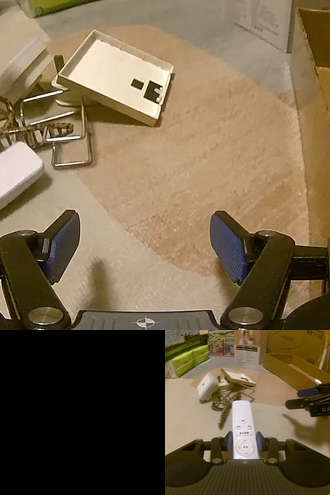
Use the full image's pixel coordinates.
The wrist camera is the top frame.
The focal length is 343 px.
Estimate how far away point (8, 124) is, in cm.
26.6
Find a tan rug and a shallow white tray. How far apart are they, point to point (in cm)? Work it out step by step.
Tan rug: pixel (192, 158), depth ≈ 24.2 cm
Shallow white tray: pixel (119, 83), depth ≈ 29.3 cm
Difference across the image ≈ 8.3 cm
Depth difference = 29.3 − 24.2 = 5.1 cm
Straight-line distance = √(difference across the image² + depth difference²) = √(8.3² + 5.1²) = 9.7 cm
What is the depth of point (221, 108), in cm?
28.5
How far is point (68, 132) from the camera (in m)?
0.271
